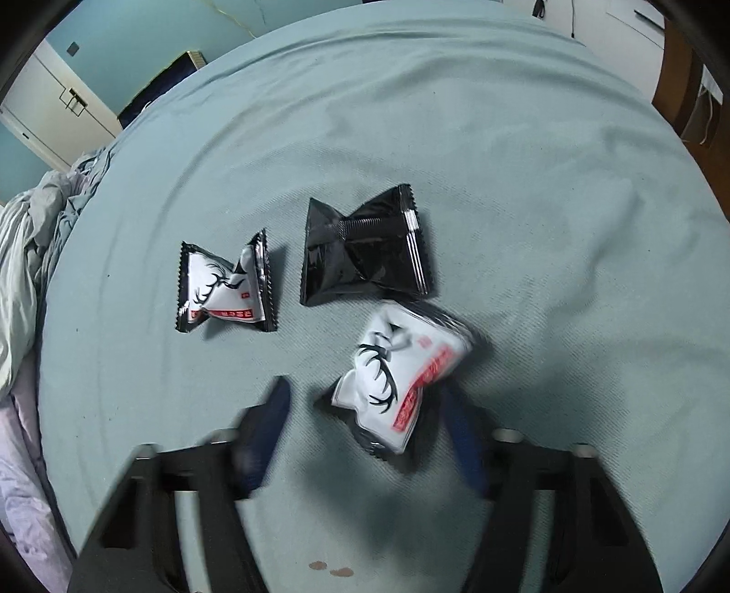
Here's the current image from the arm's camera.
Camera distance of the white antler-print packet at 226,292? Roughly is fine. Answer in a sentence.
The depth is 12 cm.
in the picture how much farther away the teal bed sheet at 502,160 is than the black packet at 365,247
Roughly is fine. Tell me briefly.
2 cm.
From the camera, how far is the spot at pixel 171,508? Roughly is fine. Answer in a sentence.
The depth is 5 cm.
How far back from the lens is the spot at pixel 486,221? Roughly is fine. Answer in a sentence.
It's 12 cm away.
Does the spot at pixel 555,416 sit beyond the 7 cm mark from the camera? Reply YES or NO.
YES
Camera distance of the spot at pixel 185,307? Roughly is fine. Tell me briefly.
Close to 12 cm.
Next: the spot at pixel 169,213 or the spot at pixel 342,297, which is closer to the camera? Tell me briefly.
The spot at pixel 342,297, I think.
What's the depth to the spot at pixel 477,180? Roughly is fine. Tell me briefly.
Roughly 13 cm.
